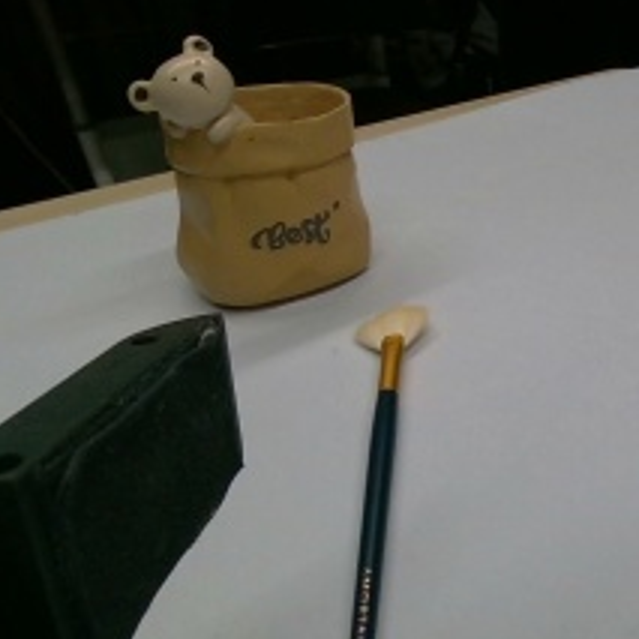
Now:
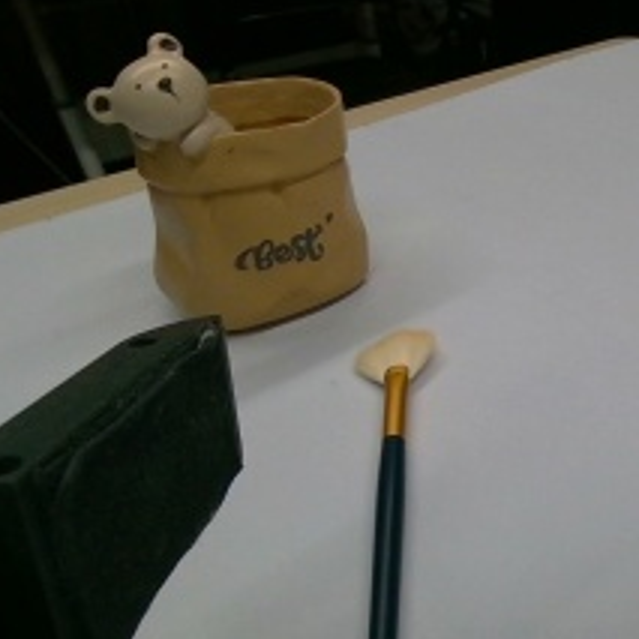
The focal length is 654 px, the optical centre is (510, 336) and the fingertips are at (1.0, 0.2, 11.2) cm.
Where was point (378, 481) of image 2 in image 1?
[371, 435]
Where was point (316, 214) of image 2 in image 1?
[325, 201]
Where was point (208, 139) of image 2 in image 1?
[232, 128]
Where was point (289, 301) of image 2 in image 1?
[298, 280]
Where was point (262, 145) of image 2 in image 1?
[279, 136]
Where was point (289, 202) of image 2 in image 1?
[302, 188]
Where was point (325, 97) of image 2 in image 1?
[336, 100]
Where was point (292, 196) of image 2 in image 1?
[304, 183]
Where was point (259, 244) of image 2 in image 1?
[273, 226]
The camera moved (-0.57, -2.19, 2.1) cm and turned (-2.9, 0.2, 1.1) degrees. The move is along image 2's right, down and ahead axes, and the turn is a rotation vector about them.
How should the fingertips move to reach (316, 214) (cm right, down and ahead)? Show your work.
In image 1: (325, 201)
Lens distortion: small
Corrected for the turn = (325, 201) rotated by (2.9, -0.2, -1.1) degrees = (317, 170)
Parallax in y = 170 - 214 = -44 px
Pixels from centre = 170 - 336 = -166 px
Depth = (focal length * move down - pixels from centre * move ahead) / parallax = (654 * (-2.19) - (-166) * 2.1) / (-44) = (-1432.26 - (-348.6)) / (-44) = -1083.66 / (-44) = 24.6 cm
Right of the camera = (x - centre x) * depth / focal length = (316 - 510) * 24.6 / 654 = -7.3 cm
Down from the camera = (y - centre y) * depth / focal length = (214 - 336) * 24.6 / 654 = -4.6 cm
Offset = (right, down, depth) - fingertips = (-7.3, -4.6, 24.6) - (1.0, 0.2, 11.2) = (-8.3, -4.8, 13.4) cm
Between the fingers? no
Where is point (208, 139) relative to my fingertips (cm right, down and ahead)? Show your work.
In image 1: (232, 128)
Lens distortion: small
Corrected for the turn = (232, 128) rotated by (2.9, -0.2, -1.1) degrees = (220, 96)
Parallax in y = 96 - 139 = -43 px
Pixels from centre = 96 - 336 = -240 px
Depth = (focal length * move down - pixels from centre * move ahead) / parallax = (654 * (-2.19) - (-240) * 2.1) / (-43) = (-1432.26 - (-504)) / (-43) = -928.26 / (-43) = 21.6 cm
Right of the camera = (x - centre x) * depth / focal length = (208 - 510) * 21.6 / 654 = -10.0 cm
Down from the camera = (y - centre y) * depth / focal length = (139 - 336) * 21.6 / 654 = -6.5 cm
Offset = (right, down, depth) - fingertips = (-10.0, -6.5, 21.6) - (1.0, 0.2, 11.2) = (-11.0, -6.7, 10.4) cm
Between the fingers? no
